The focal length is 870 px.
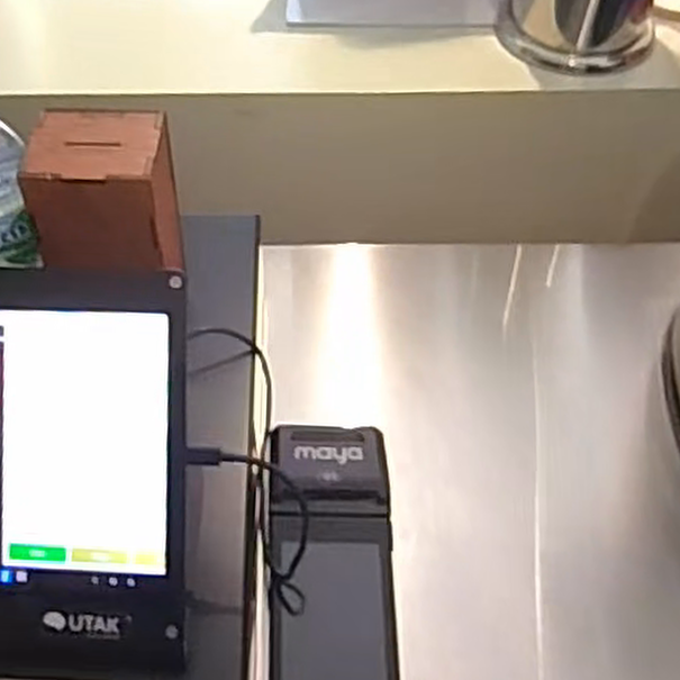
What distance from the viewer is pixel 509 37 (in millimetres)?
827

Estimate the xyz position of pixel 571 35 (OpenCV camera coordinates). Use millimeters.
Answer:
(211, -280, 802)

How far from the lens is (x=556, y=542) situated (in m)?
1.200

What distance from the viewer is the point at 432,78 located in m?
0.817

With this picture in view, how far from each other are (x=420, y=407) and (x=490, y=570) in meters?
0.274

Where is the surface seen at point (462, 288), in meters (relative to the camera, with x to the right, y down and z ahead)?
(0.156, -0.071, 1.163)

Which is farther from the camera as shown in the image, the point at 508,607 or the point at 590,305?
the point at 508,607

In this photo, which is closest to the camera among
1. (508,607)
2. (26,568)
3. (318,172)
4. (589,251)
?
(26,568)

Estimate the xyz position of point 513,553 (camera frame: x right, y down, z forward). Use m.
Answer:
(0.243, 0.302, 1.359)

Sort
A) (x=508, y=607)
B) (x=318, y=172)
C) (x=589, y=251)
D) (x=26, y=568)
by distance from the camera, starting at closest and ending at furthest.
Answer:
1. (x=26, y=568)
2. (x=318, y=172)
3. (x=589, y=251)
4. (x=508, y=607)

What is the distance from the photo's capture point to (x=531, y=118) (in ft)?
2.702

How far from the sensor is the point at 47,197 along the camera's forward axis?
1.537ft

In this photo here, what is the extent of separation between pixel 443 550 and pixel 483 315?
464mm

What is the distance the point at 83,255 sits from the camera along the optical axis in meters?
0.511

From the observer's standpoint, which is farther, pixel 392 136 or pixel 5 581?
pixel 392 136

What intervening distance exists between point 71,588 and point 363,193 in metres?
0.494

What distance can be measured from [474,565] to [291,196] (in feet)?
2.562

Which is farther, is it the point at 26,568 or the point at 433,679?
the point at 433,679

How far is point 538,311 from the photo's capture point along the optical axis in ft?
3.695

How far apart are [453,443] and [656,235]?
23.48 inches

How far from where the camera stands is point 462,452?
4.674 ft

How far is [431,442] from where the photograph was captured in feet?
4.872

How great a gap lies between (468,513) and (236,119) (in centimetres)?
84.3
